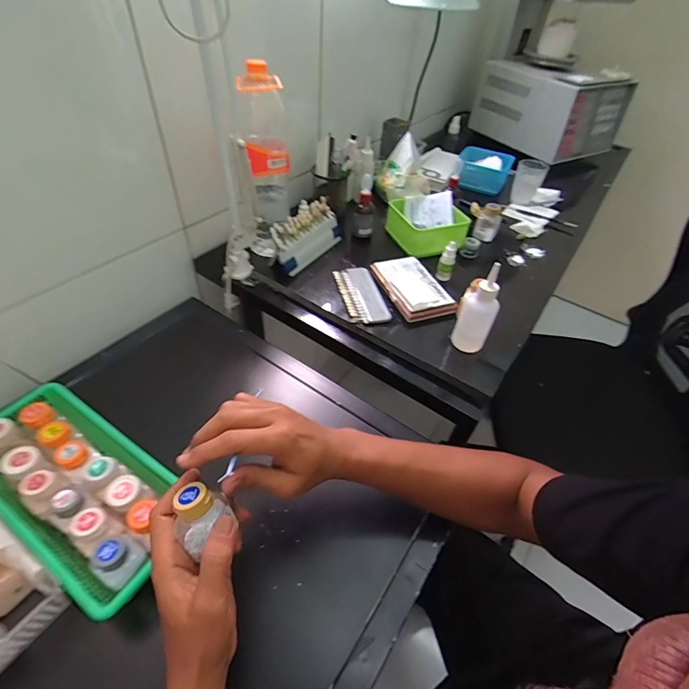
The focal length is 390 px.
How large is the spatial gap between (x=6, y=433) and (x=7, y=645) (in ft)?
0.719

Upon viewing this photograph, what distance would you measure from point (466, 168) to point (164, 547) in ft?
3.344

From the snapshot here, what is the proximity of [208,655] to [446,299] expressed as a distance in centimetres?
55.6

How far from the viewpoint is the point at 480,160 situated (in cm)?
107.9

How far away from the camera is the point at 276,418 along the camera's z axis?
0.372m

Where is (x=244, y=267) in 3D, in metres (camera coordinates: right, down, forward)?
(-0.190, -0.145, 0.729)

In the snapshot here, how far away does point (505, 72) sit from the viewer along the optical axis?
1.262 metres

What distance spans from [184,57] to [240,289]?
363mm

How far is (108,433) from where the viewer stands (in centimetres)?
48.4

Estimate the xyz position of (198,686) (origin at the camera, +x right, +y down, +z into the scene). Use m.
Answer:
(-0.112, 0.262, 0.295)

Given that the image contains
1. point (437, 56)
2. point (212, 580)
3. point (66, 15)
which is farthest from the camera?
point (437, 56)

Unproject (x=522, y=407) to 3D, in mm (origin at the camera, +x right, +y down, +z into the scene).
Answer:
(464, 166, 1006)

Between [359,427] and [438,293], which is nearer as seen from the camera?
[359,427]

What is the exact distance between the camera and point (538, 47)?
4.425 feet

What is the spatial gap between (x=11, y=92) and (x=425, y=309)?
1.184 meters

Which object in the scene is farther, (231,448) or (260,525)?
(260,525)

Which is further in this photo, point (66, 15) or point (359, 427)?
point (66, 15)

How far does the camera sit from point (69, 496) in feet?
1.340

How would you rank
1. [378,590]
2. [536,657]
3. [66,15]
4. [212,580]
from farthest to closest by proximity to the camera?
1. [66,15]
2. [536,657]
3. [378,590]
4. [212,580]

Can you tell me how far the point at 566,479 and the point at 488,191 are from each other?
83.1 centimetres

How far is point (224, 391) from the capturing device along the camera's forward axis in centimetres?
59.2

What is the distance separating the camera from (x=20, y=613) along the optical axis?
402 mm

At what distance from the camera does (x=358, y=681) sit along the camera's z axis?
37.9cm
